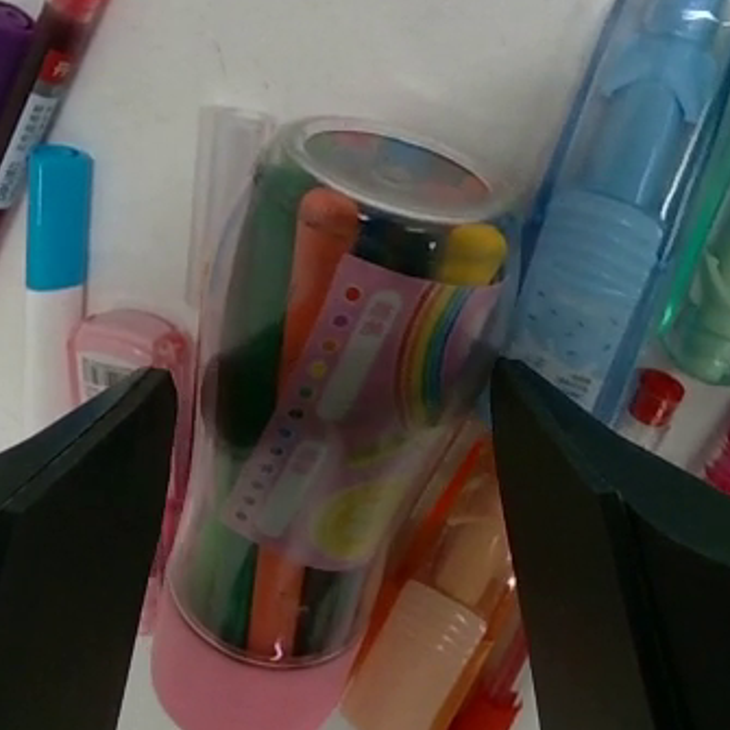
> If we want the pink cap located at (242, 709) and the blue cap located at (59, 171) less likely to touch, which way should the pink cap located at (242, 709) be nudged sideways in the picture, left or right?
right
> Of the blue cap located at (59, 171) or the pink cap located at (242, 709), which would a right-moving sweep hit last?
the pink cap
